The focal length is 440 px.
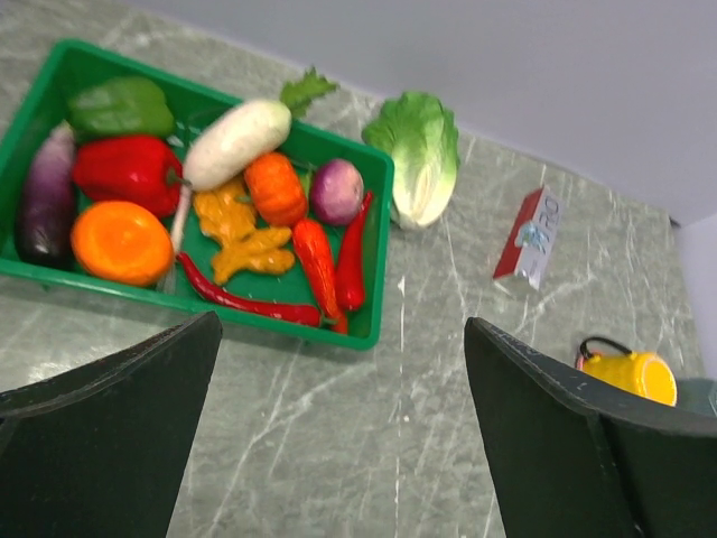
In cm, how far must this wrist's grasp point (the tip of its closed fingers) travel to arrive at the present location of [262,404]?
33.1

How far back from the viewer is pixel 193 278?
43.5 cm

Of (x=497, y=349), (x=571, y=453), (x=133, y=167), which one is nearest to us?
(x=571, y=453)

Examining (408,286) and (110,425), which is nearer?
(110,425)

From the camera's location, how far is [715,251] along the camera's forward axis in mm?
826

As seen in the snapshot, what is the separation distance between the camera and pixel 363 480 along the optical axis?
46.0 cm

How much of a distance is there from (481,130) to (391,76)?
0.599 feet

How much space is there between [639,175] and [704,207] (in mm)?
179

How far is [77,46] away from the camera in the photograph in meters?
0.423

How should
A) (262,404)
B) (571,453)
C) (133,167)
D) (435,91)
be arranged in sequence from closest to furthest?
1. (571,453)
2. (133,167)
3. (262,404)
4. (435,91)

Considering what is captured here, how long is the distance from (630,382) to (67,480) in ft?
2.065

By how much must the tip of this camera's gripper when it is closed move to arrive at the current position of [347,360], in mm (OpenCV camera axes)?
(-4, 82, 348)

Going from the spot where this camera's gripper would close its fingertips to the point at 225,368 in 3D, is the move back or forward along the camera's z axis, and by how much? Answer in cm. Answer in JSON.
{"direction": "forward", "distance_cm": 29.3}

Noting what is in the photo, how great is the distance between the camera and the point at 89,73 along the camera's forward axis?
438mm

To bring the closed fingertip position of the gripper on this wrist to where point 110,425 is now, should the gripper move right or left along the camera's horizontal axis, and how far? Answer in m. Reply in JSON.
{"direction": "left", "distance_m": 0.043}

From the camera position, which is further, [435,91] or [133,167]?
[435,91]

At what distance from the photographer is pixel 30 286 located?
39.8cm

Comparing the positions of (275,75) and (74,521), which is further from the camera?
(275,75)

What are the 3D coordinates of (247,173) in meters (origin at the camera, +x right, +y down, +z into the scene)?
(-0.116, -0.104, 0.462)

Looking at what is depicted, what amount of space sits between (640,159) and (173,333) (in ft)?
2.760

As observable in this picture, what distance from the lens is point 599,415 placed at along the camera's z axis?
0.220ft

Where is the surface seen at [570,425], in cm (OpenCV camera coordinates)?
(3.6, 2.6, 7.4)

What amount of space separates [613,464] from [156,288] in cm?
43.4

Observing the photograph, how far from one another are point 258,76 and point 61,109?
9.54 inches

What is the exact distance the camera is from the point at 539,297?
0.651 m

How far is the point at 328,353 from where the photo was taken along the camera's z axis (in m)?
0.492

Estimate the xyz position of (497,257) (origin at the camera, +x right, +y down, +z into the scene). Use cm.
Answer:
(20.7, -2.2, 64.5)
